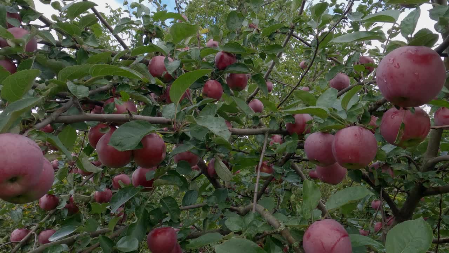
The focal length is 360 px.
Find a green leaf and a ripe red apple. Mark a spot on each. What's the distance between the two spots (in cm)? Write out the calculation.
Green leaf: at (359, 37), depth ≈ 45.6 cm
Ripe red apple: at (410, 75), depth ≈ 41.4 cm
Offset in the image plane ≈ 6.9 cm
Depth offset = 45.6 - 41.4 = 4.2 cm
Total distance = sqrt(offset in the image plane^2 + depth offset^2) = sqrt(6.9^2 + 4.2^2) = 8.1 cm
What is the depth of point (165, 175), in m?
0.585
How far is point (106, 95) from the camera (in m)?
0.555
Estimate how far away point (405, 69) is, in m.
0.417
